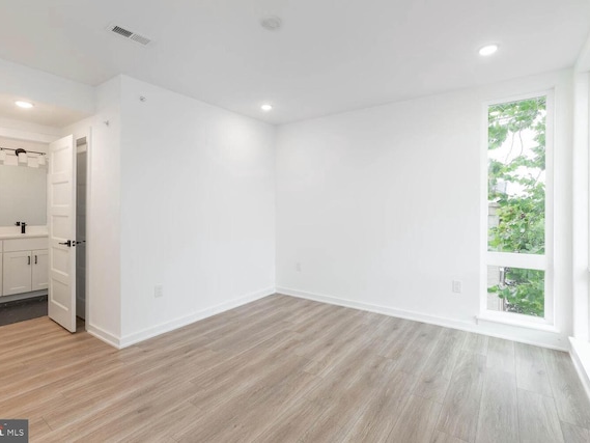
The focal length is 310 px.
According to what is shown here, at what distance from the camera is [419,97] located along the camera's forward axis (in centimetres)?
370

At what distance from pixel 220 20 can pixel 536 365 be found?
12.1 feet

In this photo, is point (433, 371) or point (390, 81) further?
point (390, 81)

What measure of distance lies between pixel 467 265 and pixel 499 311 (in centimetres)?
60

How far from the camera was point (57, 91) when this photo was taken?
9.80 feet

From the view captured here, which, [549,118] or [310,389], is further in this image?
[549,118]

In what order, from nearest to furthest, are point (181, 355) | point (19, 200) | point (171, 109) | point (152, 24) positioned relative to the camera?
point (152, 24), point (181, 355), point (171, 109), point (19, 200)

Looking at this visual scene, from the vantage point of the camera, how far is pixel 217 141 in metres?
4.01

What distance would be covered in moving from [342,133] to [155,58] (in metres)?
2.48

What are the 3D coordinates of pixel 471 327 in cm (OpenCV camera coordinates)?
(191, 115, 344)

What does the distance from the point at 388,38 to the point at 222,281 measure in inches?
127

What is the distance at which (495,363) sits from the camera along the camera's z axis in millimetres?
2730

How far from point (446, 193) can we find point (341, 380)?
2.34m

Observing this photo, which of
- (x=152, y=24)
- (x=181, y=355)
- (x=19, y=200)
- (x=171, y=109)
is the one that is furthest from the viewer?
(x=19, y=200)

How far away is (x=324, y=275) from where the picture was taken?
14.9ft

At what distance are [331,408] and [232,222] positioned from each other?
2.72 metres

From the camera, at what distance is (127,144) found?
304cm

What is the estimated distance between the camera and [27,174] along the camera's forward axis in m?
4.80

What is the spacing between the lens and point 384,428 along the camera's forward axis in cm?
191

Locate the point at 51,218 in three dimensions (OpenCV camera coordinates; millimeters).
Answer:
(-2917, -36, 3678)

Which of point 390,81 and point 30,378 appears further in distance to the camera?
point 390,81

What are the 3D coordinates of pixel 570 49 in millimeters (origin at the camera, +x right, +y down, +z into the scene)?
(2264, -1413, 2622)

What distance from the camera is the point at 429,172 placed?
12.1 ft
